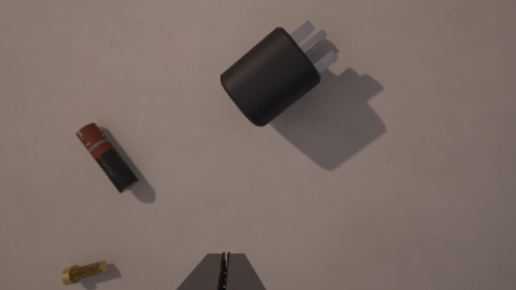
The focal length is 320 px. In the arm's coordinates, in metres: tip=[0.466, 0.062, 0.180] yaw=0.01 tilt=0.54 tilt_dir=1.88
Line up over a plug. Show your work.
Plug: at (275, 73)
Where the gripper would land: (262, 192)
Offset right in the image ≈ 0.012 m
Offset up in the image ≈ 0.074 m
Image right, in the arm's axes = (cos(yaw), sin(yaw)) = (cos(0.01), sin(0.01)) = (1.000, 0.010)
Image up, in the arm's axes = (-sin(yaw), cos(yaw)) = (-0.010, 1.000)
Move = offset right × image right + offset up × image up = 0.012 × (1.000, 0.010) + 0.074 × (-0.010, 1.000) = (0.011, 0.074) m
Goal = tip + move = (0.466, 0.062) + (0.011, 0.074) = (0.477, 0.136) m
Length of the move = √(0.011² + 0.074²) = 0.075 m
Lined up before moving (within 0.02 m)? 0.075 ≥ 0.02, so no
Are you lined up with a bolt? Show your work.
Bolt: at (82, 271)
Where the gripper would land: (262, 192)
Offset right in the image ≈ -0.125 m
Offset up in the image ≈ -0.061 m
Image right, in the arm's axes = (cos(yaw), sin(yaw)) = (cos(0.01), sin(0.01)) = (1.000, 0.010)
Image up, in the arm's axes = (-sin(yaw), cos(yaw)) = (-0.010, 1.000)
Move = offset right × image right + offset up × image up = -0.125 × (1.000, 0.010) + (-0.061) × (-0.010, 1.000) = (-0.124, -0.062) m
Goal = tip + move = (0.466, 0.062) + (-0.124, -0.062) = (0.342, 0.000) m
Length of the move = √((-0.124)² + (-0.062)²) = 0.139 m
Lined up (within 0.02 m)? 0.139 ≥ 0.02, so no
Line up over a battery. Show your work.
Battery: at (107, 157)
Where the gripper would land: (262, 192)
Offset right in the image ≈ -0.101 m
Offset up in the image ≈ 0.021 m
Image right, in the arm's axes = (cos(yaw), sin(yaw)) = (cos(0.01), sin(0.01)) = (1.000, 0.010)
Image up, in the arm's axes = (-sin(yaw), cos(yaw)) = (-0.010, 1.000)
Move = offset right × image right + offset up × image up = -0.101 × (1.000, 0.010) + 0.021 × (-0.010, 1.000) = (-0.101, 0.020) m
Goal = tip + move = (0.466, 0.062) + (-0.101, 0.020) = (0.365, 0.082) m
Length of the move = √((-0.101)² + 0.020²) = 0.103 m
Lined up before moving (within 0.02 m)? 0.103 ≥ 0.02, so no
